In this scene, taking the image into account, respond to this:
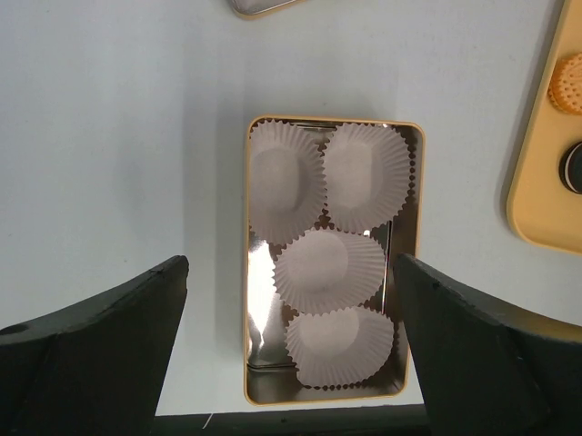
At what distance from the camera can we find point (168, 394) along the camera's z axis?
277 mm

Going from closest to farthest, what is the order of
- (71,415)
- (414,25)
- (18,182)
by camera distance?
(71,415)
(18,182)
(414,25)

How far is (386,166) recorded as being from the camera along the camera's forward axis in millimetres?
259

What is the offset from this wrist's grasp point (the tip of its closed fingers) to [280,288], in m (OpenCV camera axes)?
(-0.008, 0.030, 0.100)

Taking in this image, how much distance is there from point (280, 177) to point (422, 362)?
0.545ft

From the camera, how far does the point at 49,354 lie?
6.6cm

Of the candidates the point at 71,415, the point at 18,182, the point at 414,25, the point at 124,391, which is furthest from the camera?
the point at 414,25

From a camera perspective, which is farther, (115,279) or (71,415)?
(115,279)

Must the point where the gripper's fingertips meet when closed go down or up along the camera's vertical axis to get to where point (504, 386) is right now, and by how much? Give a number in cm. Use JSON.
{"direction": "down", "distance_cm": 1.7}

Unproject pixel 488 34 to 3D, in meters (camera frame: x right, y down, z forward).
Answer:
(0.154, -0.147, 0.277)

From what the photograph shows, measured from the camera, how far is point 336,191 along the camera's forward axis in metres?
0.253

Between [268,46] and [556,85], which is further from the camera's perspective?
[556,85]

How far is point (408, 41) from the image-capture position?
268 mm

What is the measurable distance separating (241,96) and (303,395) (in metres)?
0.217

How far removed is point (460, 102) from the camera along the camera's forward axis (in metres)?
0.281

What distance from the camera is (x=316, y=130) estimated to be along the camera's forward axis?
235 mm

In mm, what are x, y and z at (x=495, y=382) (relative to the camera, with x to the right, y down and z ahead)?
(43, 35, 76)

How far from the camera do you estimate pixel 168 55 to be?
24.4 centimetres

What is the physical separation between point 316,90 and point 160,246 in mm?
163

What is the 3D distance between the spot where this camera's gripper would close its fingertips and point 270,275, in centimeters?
10.5

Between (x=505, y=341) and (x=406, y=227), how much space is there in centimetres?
17.7

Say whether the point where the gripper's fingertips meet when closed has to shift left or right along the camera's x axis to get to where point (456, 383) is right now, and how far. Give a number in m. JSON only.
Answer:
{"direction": "right", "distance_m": 0.045}

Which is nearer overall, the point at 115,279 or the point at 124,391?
the point at 124,391

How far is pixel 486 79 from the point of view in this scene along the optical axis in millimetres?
282

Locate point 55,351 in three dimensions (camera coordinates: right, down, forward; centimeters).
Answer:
(-4.6, 2.5, 6.7)

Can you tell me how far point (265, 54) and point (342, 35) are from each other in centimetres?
5.9

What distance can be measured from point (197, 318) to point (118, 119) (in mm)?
155
